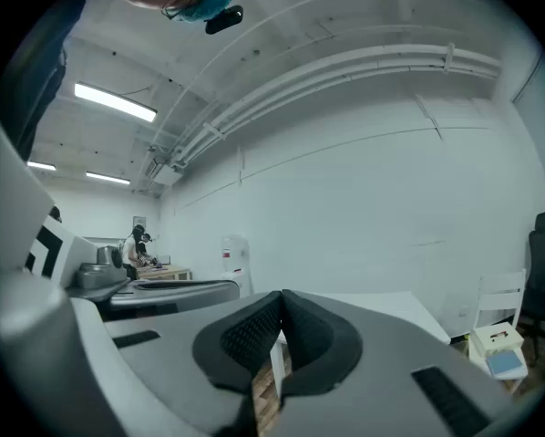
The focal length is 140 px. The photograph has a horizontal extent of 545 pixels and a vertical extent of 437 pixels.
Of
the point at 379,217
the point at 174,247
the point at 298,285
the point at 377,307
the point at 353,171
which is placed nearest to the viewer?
the point at 377,307

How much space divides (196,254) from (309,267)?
2288 mm

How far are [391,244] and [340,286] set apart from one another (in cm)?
59.1

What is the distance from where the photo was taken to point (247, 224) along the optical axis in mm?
1815

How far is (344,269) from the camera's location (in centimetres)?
110.1

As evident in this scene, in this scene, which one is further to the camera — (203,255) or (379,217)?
(203,255)

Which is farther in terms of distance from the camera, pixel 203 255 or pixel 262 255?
pixel 203 255

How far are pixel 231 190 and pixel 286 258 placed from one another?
134.3cm

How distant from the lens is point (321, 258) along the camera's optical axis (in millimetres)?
1237

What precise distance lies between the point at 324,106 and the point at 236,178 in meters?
1.564

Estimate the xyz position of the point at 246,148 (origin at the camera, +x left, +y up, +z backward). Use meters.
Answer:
(0.411, 1.091, -2.007)

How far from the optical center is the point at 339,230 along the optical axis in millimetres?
1171

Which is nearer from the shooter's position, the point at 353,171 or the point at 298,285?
the point at 353,171

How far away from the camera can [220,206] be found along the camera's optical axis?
220.1 cm

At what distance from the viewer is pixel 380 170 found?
0.999 m

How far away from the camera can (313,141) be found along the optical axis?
4.589ft

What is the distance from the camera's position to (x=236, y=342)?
0.061 meters

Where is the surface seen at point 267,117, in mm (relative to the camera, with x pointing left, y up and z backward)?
(94, 1555, -1855)

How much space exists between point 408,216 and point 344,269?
732mm

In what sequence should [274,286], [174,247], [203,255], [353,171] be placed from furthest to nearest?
[174,247] > [203,255] > [274,286] > [353,171]

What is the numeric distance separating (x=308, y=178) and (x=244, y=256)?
124.3cm

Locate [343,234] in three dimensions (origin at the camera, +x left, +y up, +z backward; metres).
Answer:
(-0.638, -0.139, -1.150)

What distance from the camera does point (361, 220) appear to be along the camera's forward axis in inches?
42.13
